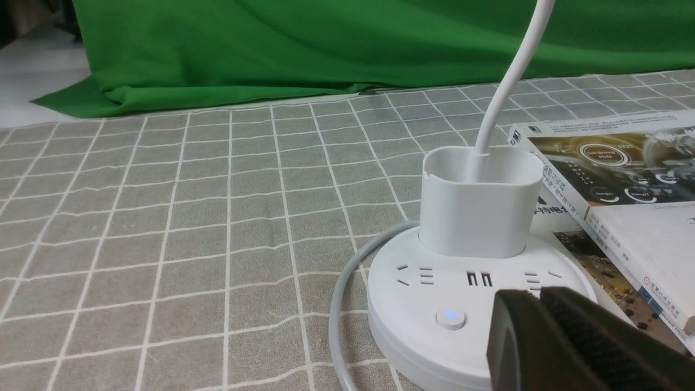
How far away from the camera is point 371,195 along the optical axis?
42.3 cm

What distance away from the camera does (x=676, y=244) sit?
1.002 ft

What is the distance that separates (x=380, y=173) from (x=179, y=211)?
0.18 metres

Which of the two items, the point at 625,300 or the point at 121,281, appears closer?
the point at 625,300

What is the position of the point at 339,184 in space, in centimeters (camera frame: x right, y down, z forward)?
(-0.9, -1.5, 44.0)

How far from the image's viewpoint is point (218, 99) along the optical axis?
23.30 inches

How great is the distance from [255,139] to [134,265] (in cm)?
20.6

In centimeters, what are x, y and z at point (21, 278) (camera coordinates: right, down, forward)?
(-22.9, 5.4, 34.4)

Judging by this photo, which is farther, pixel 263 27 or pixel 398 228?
pixel 263 27

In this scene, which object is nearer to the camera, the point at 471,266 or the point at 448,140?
the point at 471,266

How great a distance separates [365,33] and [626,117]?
0.984 ft

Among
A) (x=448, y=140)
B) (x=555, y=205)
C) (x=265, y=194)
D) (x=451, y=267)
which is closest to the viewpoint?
(x=451, y=267)

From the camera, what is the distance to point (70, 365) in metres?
0.28

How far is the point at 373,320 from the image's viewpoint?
28.4cm

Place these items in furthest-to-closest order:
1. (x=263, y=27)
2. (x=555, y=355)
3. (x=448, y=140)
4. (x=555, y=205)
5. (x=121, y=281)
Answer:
(x=263, y=27) → (x=448, y=140) → (x=555, y=205) → (x=121, y=281) → (x=555, y=355)

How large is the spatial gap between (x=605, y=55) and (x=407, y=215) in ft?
1.39

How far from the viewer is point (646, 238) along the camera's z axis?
31.1 cm

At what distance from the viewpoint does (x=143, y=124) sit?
55.3 centimetres

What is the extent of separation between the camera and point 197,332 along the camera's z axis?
30.0 centimetres

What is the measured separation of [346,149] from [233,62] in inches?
8.36

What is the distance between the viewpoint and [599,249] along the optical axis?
0.35 metres

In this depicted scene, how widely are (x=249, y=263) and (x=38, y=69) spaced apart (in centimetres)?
56.9

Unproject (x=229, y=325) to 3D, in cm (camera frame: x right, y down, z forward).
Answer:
(-7.4, 7.7, 30.5)
